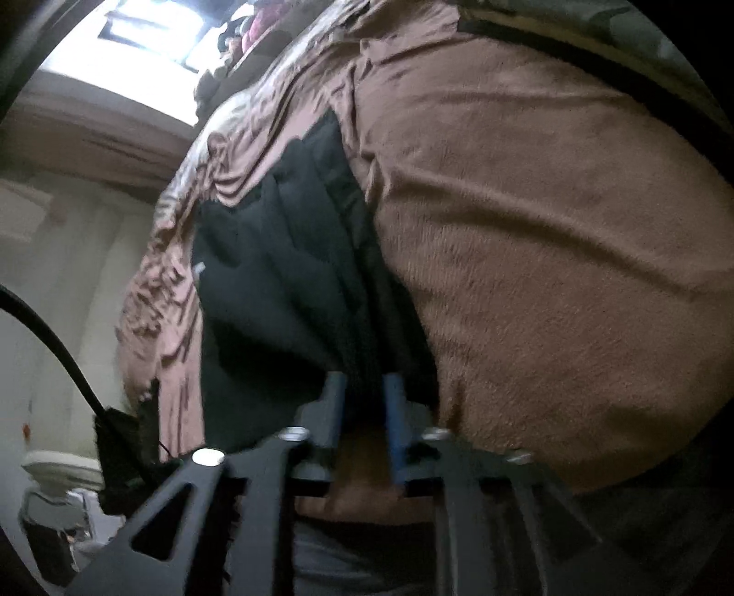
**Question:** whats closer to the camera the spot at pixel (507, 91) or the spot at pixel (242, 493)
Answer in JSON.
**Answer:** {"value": "spot at pixel (242, 493)"}

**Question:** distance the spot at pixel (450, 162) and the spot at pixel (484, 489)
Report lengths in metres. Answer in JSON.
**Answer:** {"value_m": 0.162}

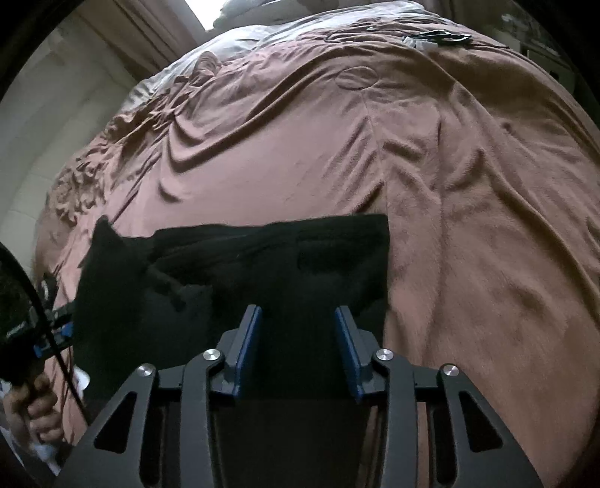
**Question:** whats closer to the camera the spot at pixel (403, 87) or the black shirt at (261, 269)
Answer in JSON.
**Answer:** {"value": "black shirt at (261, 269)"}

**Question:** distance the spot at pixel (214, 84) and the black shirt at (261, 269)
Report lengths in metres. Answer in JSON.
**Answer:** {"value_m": 0.505}

